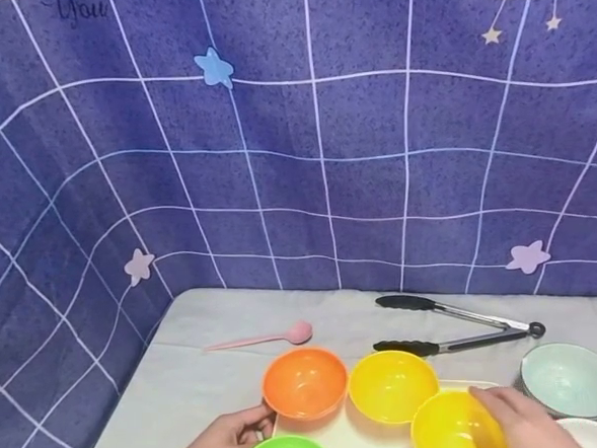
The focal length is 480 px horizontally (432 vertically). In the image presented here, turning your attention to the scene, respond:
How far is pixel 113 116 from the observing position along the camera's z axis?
24.94 inches

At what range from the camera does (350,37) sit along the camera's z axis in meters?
0.509

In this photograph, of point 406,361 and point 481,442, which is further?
point 406,361

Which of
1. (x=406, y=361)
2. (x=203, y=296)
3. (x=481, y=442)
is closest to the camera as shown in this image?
(x=481, y=442)

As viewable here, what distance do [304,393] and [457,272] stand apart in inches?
12.25

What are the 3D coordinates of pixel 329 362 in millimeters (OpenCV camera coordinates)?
(43, 209, 649)

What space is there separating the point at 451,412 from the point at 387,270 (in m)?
0.290

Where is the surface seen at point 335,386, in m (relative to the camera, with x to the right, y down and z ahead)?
(0.050, 0.243, 0.637)

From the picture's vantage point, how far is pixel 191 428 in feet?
2.114

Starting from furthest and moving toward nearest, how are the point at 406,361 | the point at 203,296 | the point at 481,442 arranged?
the point at 203,296 > the point at 406,361 > the point at 481,442

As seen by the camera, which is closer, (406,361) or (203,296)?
(406,361)

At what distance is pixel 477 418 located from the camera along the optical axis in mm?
517

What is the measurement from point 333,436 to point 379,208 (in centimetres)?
33.6

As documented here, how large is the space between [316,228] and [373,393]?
26.3 centimetres

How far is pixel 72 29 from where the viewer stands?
1.820 feet

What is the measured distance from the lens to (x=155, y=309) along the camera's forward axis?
0.854 meters

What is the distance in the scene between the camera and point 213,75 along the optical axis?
0.559 metres

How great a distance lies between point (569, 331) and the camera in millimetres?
688

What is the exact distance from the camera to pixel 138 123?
0.635m

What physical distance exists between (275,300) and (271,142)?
337 mm

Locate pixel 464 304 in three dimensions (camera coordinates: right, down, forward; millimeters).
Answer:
(264, 142, 752)

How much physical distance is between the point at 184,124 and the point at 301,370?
1.271 ft
